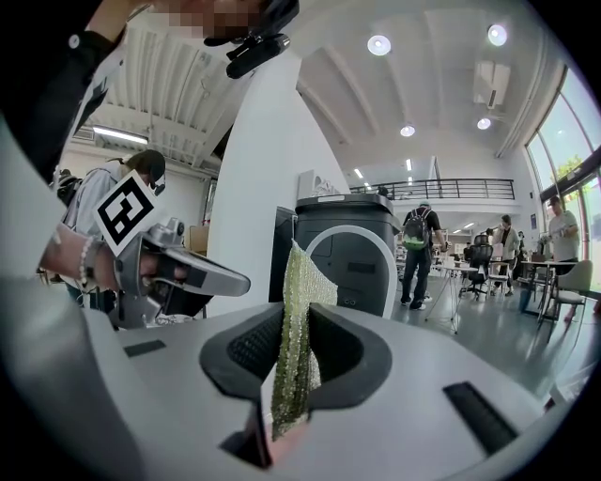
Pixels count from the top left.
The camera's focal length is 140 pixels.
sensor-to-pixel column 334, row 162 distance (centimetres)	299.5
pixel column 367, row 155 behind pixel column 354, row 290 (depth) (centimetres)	405.9
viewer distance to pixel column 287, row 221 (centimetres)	109.5
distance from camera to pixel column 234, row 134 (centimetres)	57.7
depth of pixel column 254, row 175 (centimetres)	57.1
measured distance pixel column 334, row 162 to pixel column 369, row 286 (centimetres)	311.2
